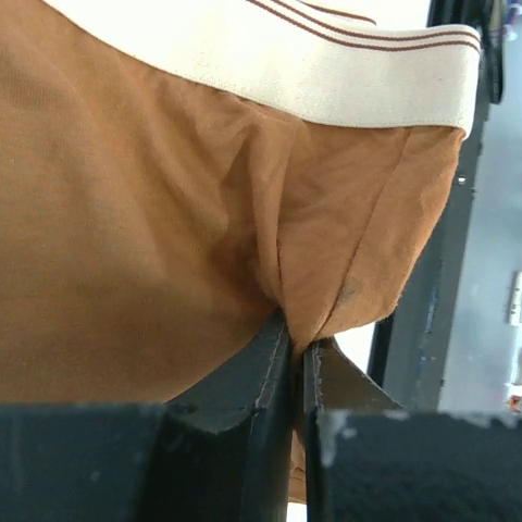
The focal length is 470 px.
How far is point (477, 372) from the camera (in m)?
0.576
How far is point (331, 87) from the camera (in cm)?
14.8
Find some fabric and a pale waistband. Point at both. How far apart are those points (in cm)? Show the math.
Fabric: at (154, 169), depth: about 13.2 cm
Pale waistband: at (349, 75), depth: about 14.9 cm
Offset across the image: about 6.5 cm
Depth offset = 14.9 - 13.2 = 1.7 cm
Distance = sqrt(offset across the image^2 + depth offset^2) = sqrt(6.5^2 + 1.7^2) = 6.7 cm
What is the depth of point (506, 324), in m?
0.684
